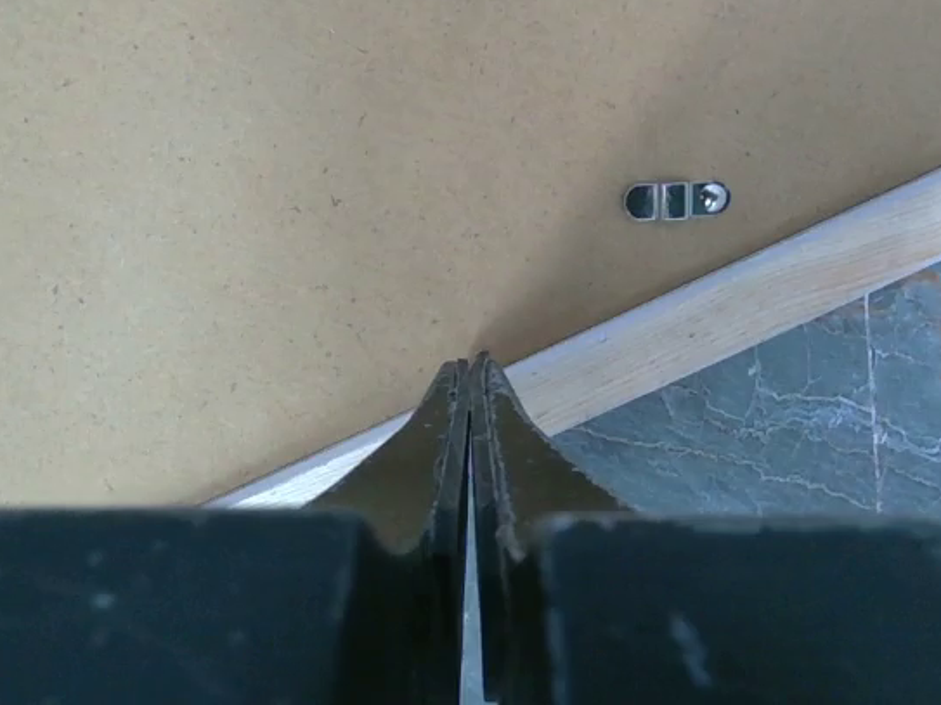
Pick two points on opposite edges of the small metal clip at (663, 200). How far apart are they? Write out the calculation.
Actual size ≈ 2.3 cm
Edges: (624, 202), (728, 199)
Size in the image = √((728 − 624)² + (202 − 199)²) = 104 px
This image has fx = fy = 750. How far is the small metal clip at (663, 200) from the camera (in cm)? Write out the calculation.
Depth = focal length × actual size ÷ size in the image = 750 × 2.3 ÷ 104 = 16.6 cm
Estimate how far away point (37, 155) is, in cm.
15.4
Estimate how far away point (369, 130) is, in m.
0.155
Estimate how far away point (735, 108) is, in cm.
15.7
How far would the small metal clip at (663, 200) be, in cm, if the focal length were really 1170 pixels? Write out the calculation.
Depth = focal length × actual size ÷ size in the image = 1170 × 2.3 ÷ 104 = 25.9 cm
